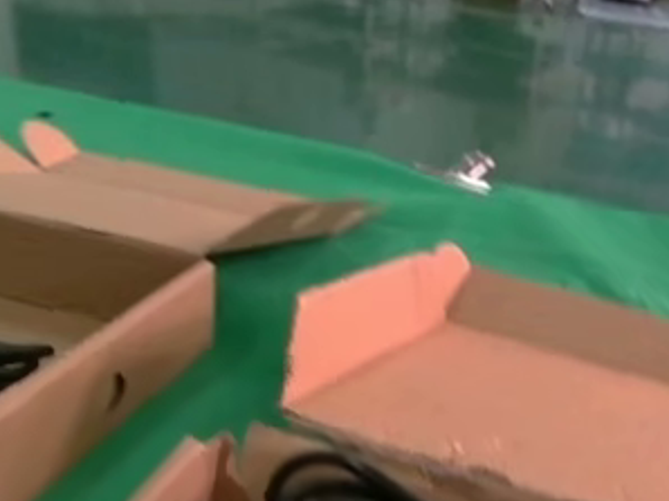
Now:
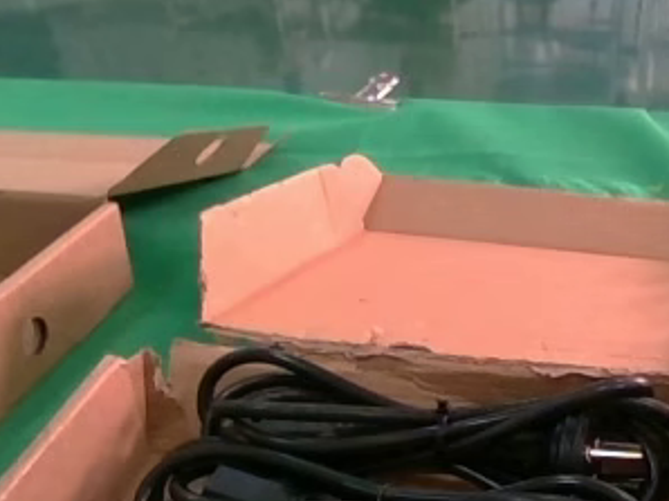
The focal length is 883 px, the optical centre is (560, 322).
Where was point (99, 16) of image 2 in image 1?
[199, 31]
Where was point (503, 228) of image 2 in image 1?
[587, 343]
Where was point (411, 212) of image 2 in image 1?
[496, 310]
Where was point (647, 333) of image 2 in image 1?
out of view
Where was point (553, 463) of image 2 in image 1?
out of view
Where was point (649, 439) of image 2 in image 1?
out of view
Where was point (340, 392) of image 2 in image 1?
out of view
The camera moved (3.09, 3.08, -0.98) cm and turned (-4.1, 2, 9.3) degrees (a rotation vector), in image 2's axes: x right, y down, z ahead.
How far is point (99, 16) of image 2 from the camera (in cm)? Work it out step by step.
Same point in image 1: (199, 31)
Lens distortion: small
Without the rotation = (199, 31) rotated by (4.1, -2, -9.3) degrees = (104, 22)
Shift in y = 22 - 16 = 6 px, too small to triangulate
Estimated depth ≈ 337.0 cm
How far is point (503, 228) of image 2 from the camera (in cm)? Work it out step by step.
Same point in image 1: (587, 343)
Lens distortion: small
Without the rotation = (587, 343) rotated by (4.1, -2, -9.3) degrees = (554, 278)
Shift in x = 554 - 503 = 51 px
Pixels from centre = 554 - 560 = -6 px
Depth = (focal length * move right - pixels from centre * move ahead) / shift = (883 * 3.09 - (-6) * (-0.98)) / 51 = (2728.47 - 5.88) / 51 = 2722.59 / 51 = 53.4 cm
